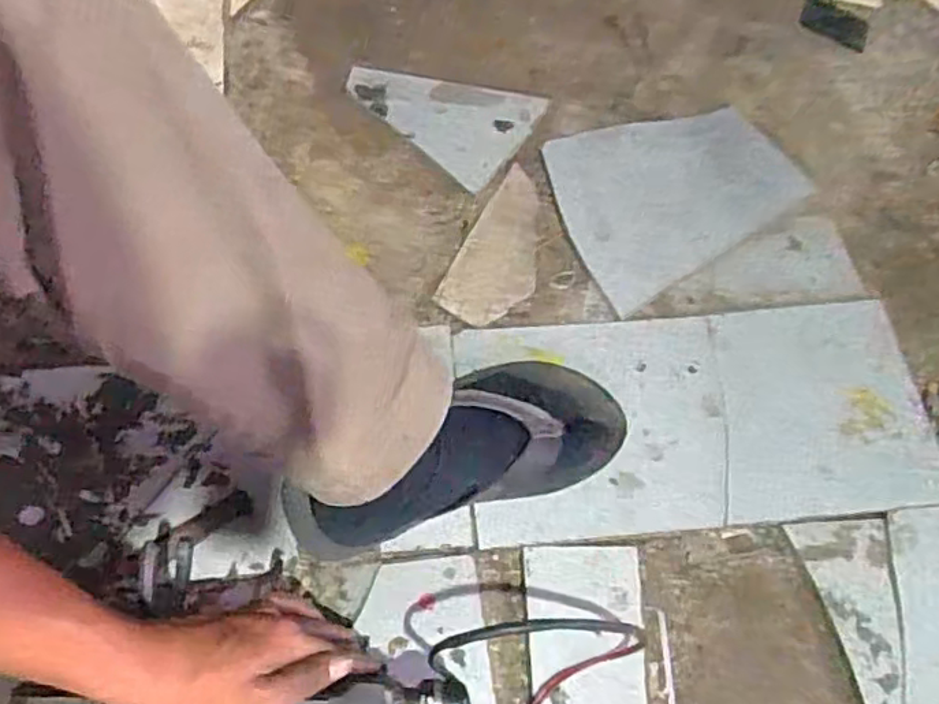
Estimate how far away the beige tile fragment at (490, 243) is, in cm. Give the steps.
Edge pixels: (532, 179), (450, 314)
Real span ≈ 14.8 cm
Span in pixels = sqrt((532 - 450)^2 + (314 - 179)^2) = 158 px
Focal length ≈ 760 px
Distance from the camera = focal length * real span / span in pixels = 760 * 14.8 / 158 = 71.2 cm
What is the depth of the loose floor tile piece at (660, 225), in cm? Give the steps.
Edge pixels: (590, 276), (782, 150)
Real span ≈ 21.8 cm
Span in pixels = sqrt((782 - 590)^2 + (276 - 150)^2) = 230 px
Distance from the camera = focal length * real span / span in pixels = 760 * 21.8 / 230 = 72.0 cm
